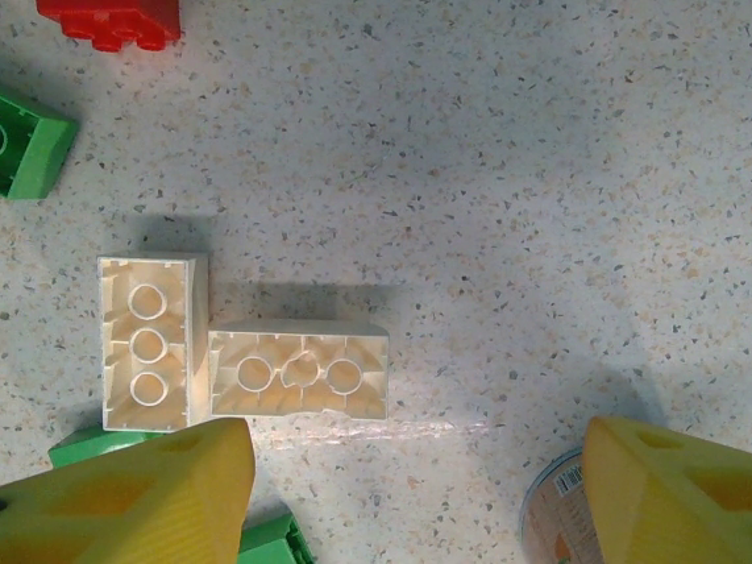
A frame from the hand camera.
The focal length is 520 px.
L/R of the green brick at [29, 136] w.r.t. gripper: left
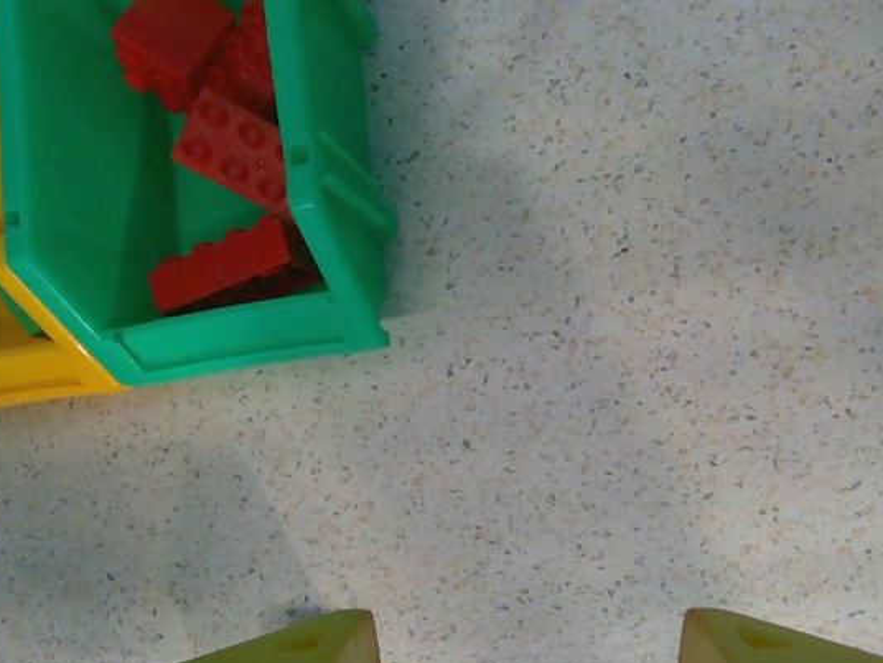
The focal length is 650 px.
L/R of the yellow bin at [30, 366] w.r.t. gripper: left
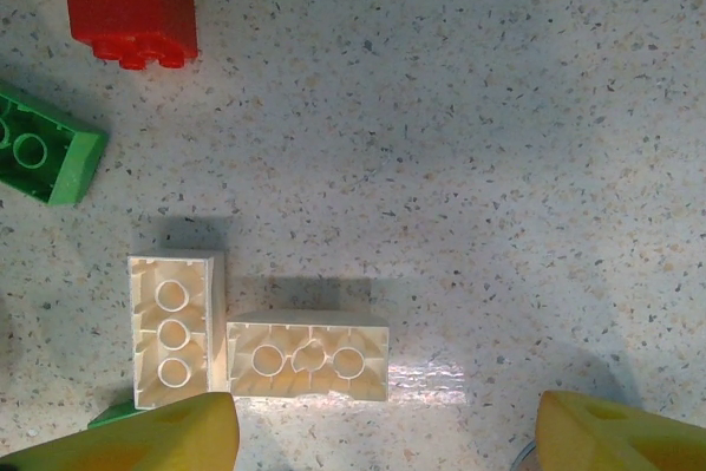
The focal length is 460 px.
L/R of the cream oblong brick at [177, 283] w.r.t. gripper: left
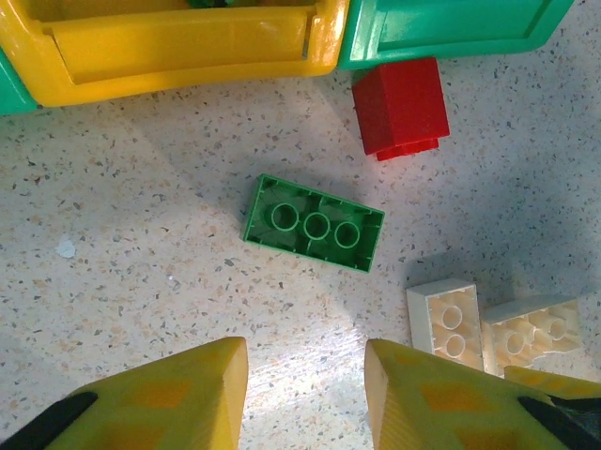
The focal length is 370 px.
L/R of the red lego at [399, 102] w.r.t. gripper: right
